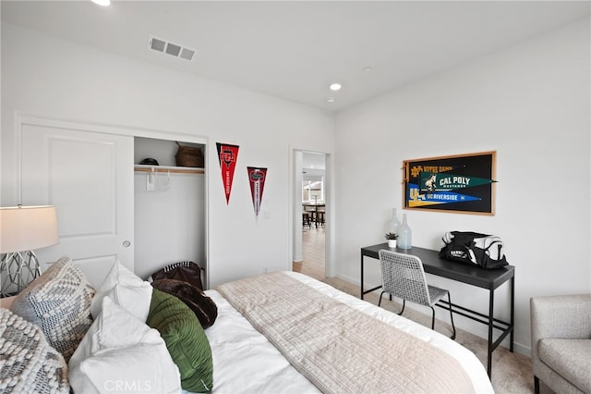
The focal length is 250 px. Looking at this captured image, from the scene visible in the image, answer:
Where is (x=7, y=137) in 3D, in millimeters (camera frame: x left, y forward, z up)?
(2198, 1914, 455)

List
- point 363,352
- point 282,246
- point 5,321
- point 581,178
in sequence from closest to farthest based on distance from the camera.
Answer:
point 5,321, point 363,352, point 581,178, point 282,246

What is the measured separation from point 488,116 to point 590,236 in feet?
4.04

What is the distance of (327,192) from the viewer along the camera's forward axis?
405cm

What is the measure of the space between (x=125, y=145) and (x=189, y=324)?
6.92 ft

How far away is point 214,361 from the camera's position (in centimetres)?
114

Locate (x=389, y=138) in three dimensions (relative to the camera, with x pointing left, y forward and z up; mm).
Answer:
(-1224, 3271, 766)

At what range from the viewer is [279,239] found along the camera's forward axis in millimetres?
3494

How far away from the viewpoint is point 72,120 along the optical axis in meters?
2.16

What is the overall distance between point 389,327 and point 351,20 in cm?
215

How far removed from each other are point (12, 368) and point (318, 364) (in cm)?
98

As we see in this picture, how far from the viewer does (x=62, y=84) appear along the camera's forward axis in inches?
83.3

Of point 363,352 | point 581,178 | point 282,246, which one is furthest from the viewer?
point 282,246

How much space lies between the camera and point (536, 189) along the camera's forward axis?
2125mm

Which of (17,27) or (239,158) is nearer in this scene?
(17,27)

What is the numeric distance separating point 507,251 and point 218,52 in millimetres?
3256

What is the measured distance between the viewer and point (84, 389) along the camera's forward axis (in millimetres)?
653

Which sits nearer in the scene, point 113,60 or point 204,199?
point 113,60

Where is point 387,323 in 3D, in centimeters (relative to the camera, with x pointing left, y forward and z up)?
(-53, 143, -72)

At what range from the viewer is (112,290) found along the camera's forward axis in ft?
3.69

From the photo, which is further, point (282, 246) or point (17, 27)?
point (282, 246)

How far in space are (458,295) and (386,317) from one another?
1637 millimetres

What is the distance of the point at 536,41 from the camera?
2.12m
